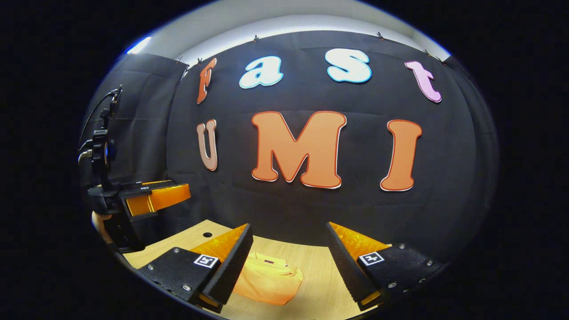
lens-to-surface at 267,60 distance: 515 millimetres.
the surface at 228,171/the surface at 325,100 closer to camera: The surface at 325,100.
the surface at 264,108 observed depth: 546 millimetres.
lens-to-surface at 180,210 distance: 753 millimetres.
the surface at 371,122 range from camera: 425 millimetres.
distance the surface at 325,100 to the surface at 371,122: 195 millimetres.
